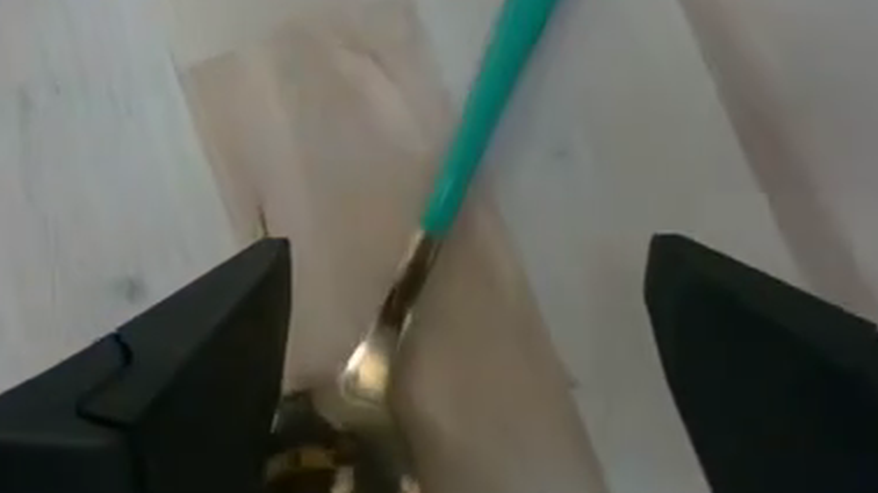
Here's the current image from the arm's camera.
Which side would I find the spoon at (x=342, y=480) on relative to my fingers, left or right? Left.
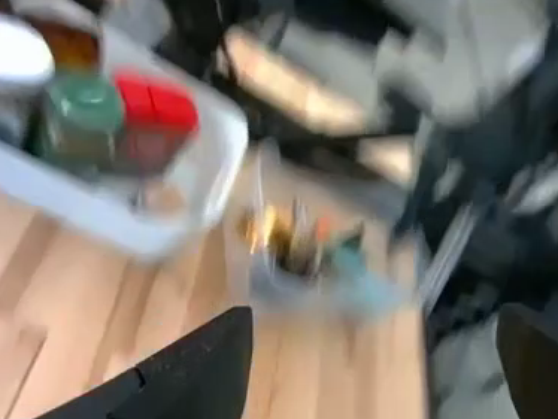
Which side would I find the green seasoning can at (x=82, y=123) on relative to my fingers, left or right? Left.
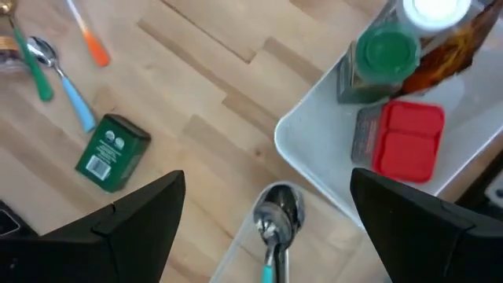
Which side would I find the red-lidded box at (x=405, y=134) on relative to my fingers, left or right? Right.
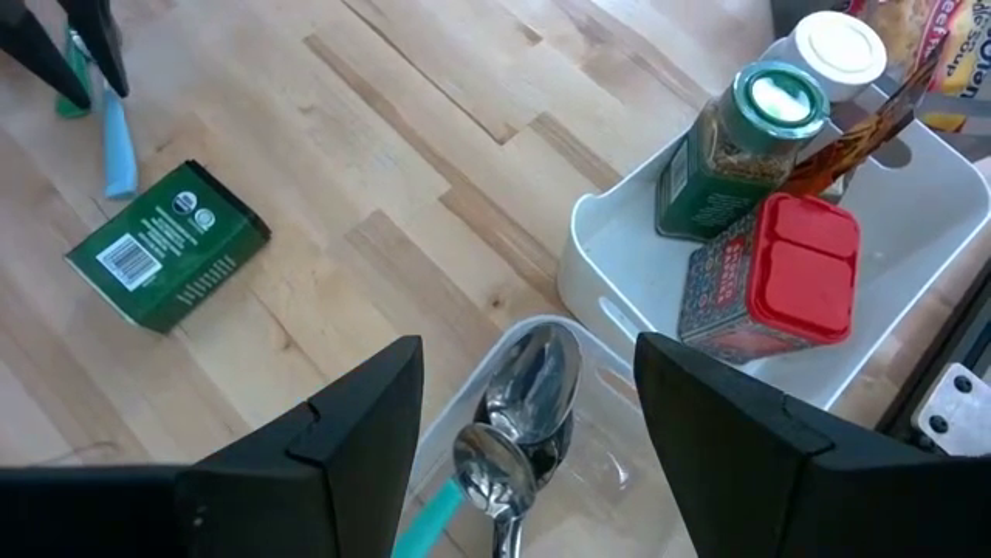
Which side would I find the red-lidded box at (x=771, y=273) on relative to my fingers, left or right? Right.
